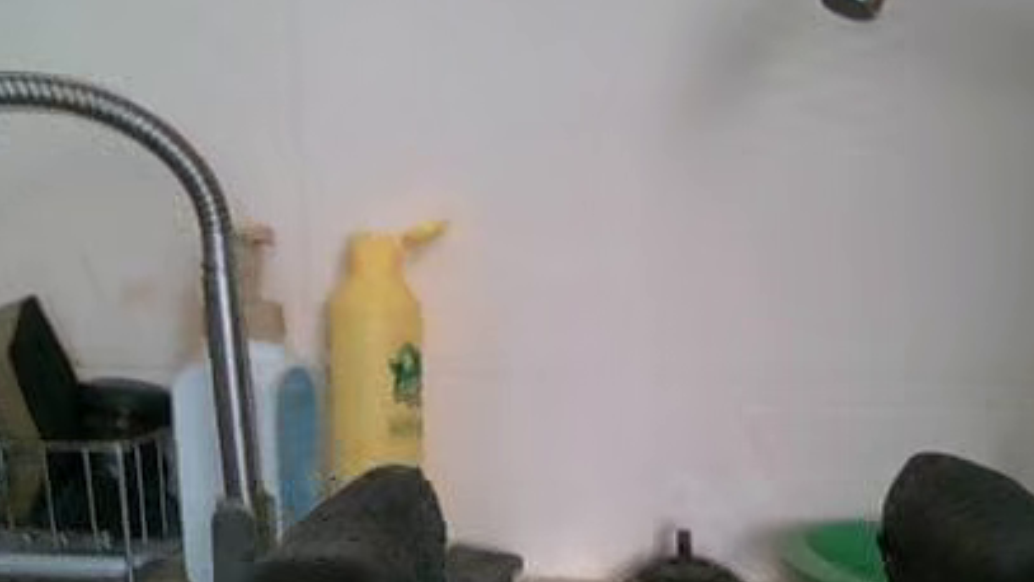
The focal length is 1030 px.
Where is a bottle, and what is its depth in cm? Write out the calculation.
Location: (372, 326)
Opposite edges: (329, 348), (420, 357)
Size in pixels = √((420 - 329)² + (357 - 348)²) = 91 px
Physical size ≈ 4.6 cm
Distance from the camera = focal length · physical size / size in pixels = 1030 · 4.6 / 91 = 52.1 cm
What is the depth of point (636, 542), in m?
0.56
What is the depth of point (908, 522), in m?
0.10
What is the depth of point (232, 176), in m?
0.55
